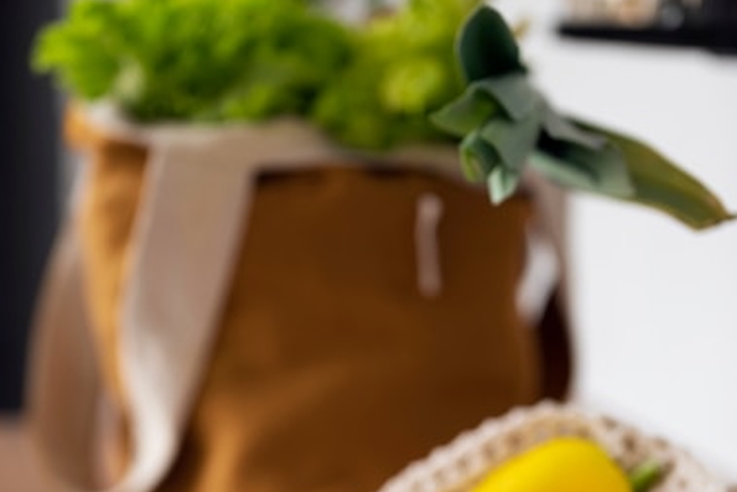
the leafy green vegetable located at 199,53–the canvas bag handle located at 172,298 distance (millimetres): 143
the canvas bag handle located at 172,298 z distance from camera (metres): 1.472
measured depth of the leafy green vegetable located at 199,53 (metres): 1.472
